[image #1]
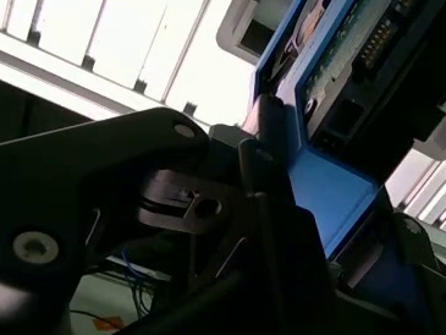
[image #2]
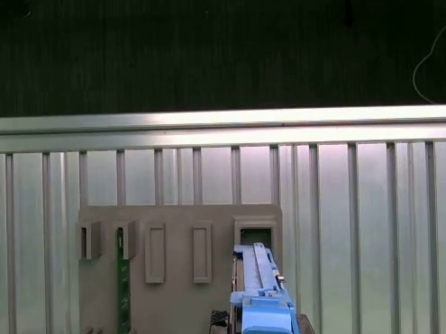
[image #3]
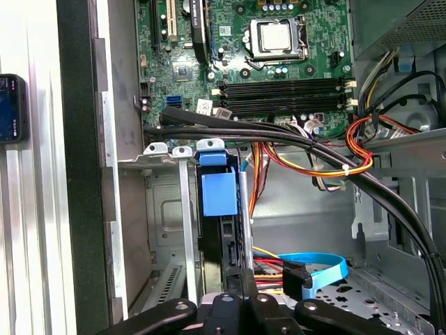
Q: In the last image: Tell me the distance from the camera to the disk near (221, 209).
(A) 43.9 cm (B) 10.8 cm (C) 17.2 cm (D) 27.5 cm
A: C
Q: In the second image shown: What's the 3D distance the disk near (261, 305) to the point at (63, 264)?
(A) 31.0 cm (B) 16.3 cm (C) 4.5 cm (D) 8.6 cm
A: A
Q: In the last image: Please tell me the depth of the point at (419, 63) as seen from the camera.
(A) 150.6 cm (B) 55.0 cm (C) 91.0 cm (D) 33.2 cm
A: D
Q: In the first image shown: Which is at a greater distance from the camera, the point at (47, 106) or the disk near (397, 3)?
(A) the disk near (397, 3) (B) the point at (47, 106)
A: B
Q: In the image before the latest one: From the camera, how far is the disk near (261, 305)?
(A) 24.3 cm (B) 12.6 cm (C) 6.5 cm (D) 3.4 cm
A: B
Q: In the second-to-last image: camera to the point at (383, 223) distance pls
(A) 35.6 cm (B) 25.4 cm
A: A
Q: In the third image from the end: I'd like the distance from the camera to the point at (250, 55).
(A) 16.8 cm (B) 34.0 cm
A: B
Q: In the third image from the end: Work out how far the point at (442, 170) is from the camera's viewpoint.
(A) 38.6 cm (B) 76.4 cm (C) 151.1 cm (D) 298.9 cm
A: A
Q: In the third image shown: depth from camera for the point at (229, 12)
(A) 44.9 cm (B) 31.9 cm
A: B
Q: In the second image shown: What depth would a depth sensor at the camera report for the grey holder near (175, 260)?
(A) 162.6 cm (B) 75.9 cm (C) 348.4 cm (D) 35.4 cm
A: D
